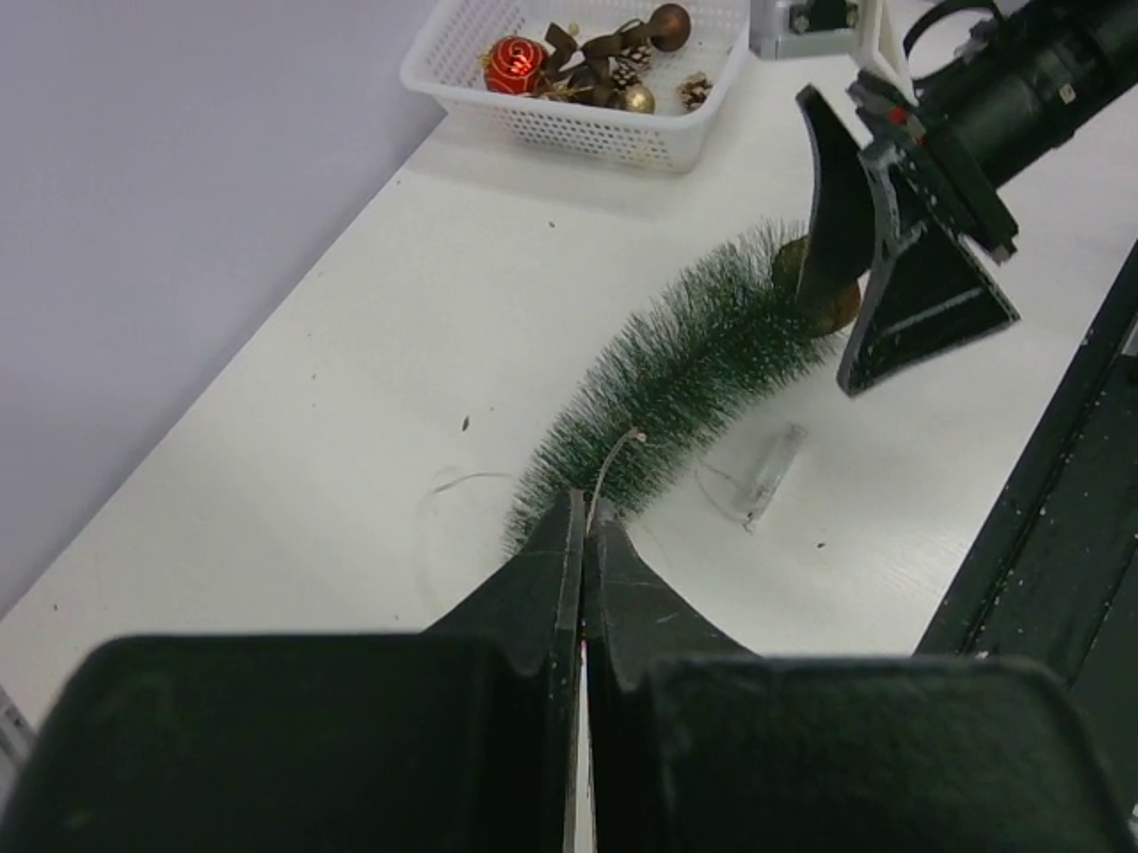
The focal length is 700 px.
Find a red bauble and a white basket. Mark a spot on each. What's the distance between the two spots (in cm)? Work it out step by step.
Red bauble: pixel (516, 57), depth: about 73.9 cm
White basket: pixel (459, 31), depth: about 76.9 cm
Gap in the image plane: about 8.1 cm
Depth gap = 76.9 - 73.9 = 3.0 cm
Straight-line distance = sqrt(gap in the image plane^2 + depth gap^2) = sqrt(8.1^2 + 3.0^2) = 8.6 cm
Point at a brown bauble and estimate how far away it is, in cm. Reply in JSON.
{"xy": [669, 25], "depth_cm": 74.6}
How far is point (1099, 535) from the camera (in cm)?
49.0
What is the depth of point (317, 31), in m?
0.665
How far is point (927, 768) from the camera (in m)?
0.030
